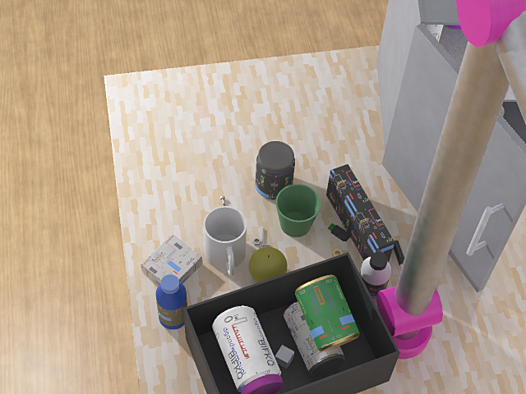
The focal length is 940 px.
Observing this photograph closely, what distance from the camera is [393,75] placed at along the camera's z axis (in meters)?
1.793

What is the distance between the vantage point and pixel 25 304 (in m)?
2.554

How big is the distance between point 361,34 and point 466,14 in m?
2.164

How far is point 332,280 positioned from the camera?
1.534m

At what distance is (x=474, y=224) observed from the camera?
1615mm

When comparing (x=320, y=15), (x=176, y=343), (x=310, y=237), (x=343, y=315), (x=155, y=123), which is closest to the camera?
(x=343, y=315)

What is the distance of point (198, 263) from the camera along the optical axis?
170.2cm

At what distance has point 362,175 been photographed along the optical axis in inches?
72.62

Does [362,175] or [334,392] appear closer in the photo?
[334,392]

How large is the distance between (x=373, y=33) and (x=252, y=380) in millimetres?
1922

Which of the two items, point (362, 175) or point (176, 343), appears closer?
point (176, 343)

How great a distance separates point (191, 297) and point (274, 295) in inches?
6.32

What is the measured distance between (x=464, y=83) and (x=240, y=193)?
30.73 inches

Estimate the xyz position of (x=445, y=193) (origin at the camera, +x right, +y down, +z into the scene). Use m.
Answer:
(0.244, -0.005, 1.253)

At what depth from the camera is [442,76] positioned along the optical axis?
1517 millimetres

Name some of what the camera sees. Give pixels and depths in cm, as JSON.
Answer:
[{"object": "bottle", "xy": [376, 273], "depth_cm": 161.8}, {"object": "plug", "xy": [339, 232], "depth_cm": 175.8}]

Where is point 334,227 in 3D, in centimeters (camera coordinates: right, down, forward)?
(13.4, 5.8, 176.3)

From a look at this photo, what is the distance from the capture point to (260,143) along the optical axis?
6.164 ft
